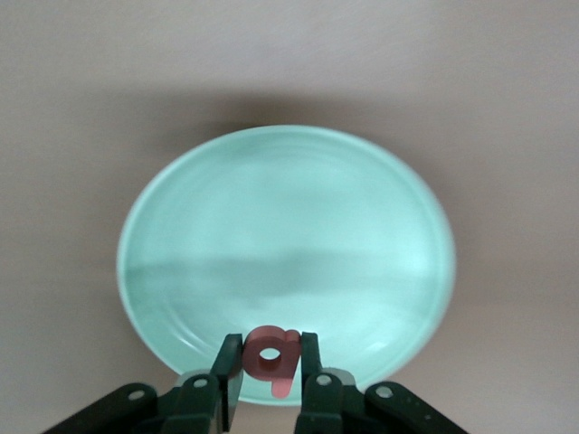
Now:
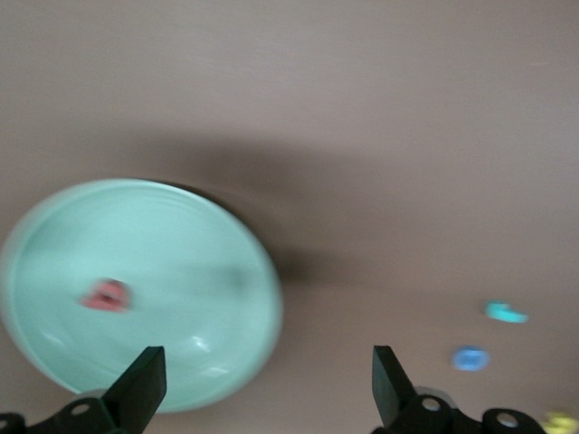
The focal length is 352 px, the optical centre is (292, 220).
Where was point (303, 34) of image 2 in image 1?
out of view
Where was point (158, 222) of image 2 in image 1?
[296, 182]
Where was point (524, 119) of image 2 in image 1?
out of view
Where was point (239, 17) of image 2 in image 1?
out of view
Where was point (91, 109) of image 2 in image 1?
[205, 33]
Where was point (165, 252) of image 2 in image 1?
[303, 220]
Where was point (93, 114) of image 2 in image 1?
[207, 40]
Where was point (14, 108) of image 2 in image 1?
[106, 43]
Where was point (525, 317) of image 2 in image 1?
out of view
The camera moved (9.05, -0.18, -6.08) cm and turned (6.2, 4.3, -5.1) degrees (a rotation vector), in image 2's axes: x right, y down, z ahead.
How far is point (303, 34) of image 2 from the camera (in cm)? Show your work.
In image 1: out of view, so can't triangulate
Depth by eye ≈ 24.0 cm
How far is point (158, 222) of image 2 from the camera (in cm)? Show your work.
In image 1: (296, 182)
Lens distortion: small
Corrected for the turn = (296, 182) rotated by (-6.2, -4.3, 5.1) degrees = (271, 220)
Shift in x = 271 − 158 = 113 px
Pixels from centre = 271 − 292 = -21 px
Depth = (focal length × move right − pixels from centre × move ahead) ÷ shift = (352 × 9.05 − (-21) × (-6.08)) ÷ 113 = (3185.6 − 127.68) ÷ 113 = 3057.92 ÷ 113 = 27.1 cm
